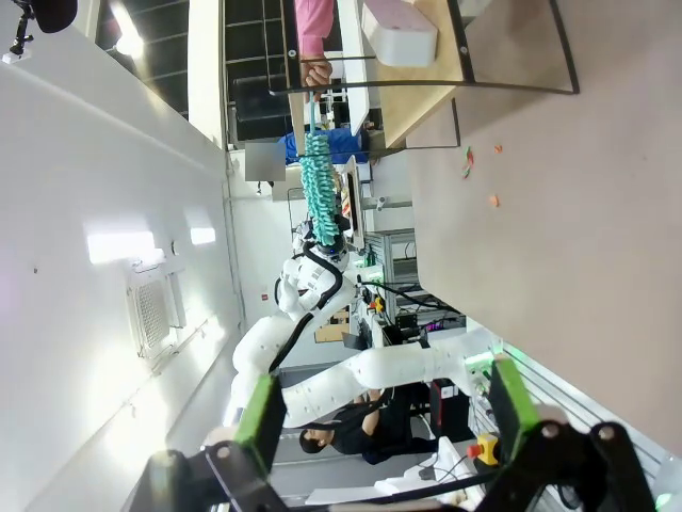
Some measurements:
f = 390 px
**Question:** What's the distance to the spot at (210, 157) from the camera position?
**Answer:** Around 5.26m.

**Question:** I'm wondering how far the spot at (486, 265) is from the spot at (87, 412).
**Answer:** Around 2.29m.

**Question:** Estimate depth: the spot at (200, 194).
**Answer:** Around 4.69m.

